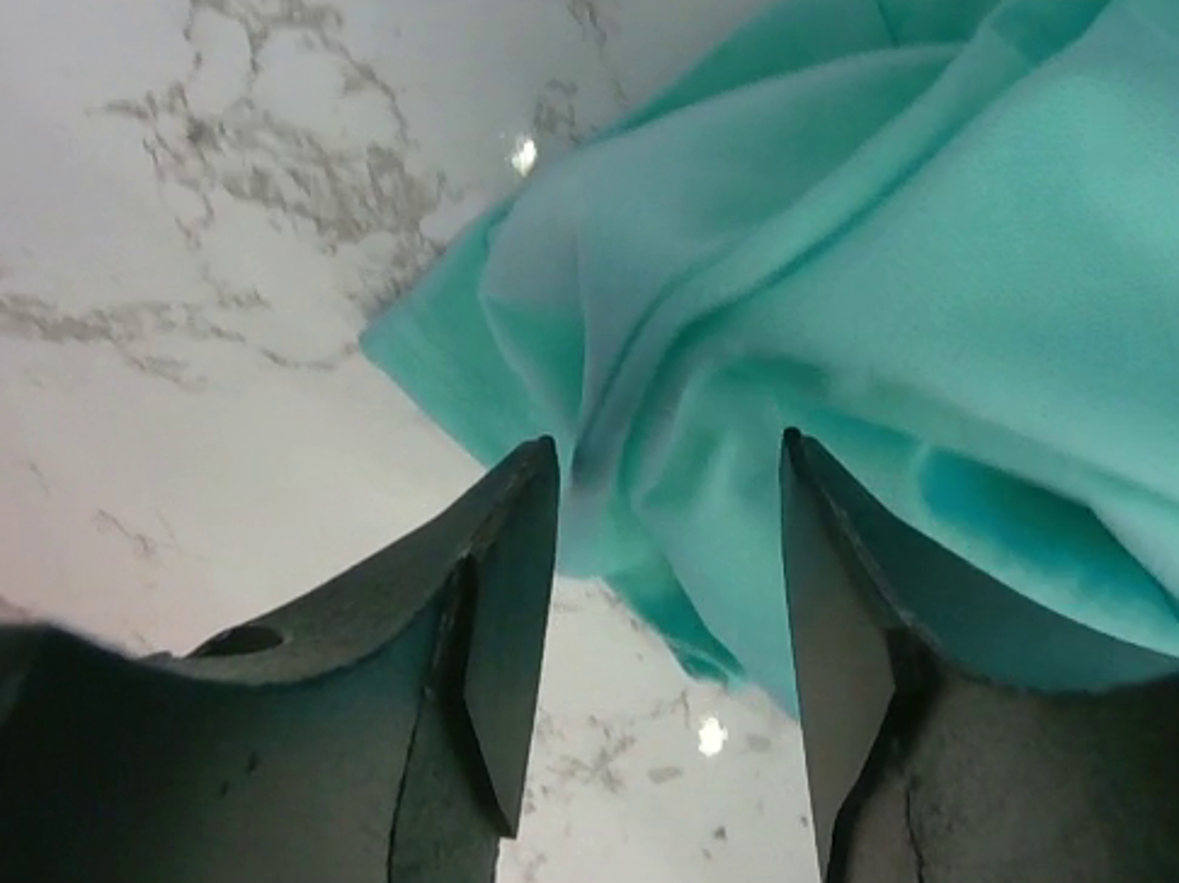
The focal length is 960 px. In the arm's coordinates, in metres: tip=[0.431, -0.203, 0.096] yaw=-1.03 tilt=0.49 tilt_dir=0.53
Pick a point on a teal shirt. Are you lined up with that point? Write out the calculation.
Teal shirt: at (1049, 188)
Going straight down, the gripper lands at: (664, 406)
Offset right in the picture: about 0.065 m
Offset up in the picture: about 0.036 m
Picture right, in the arm's axes = (cos(yaw), sin(yaw)) = (cos(-1.03), sin(-1.03)) = (0.515, -0.857)
Picture up, in the arm's axes = (-sin(yaw), cos(yaw)) = (0.857, 0.515)
Move = offset right * picture right + offset up * picture up = 0.065 * (0.515, -0.857) + 0.036 * (0.857, 0.515) = (0.064, -0.037) m
Target = tip + move = (0.431, -0.203) + (0.064, -0.037) = (0.495, -0.240) m
Length of the move = sqrt(0.064^2 + (-0.037)^2) = 0.074 m
Lined up (within 0.02 m)? 0.074 >= 0.02, so no
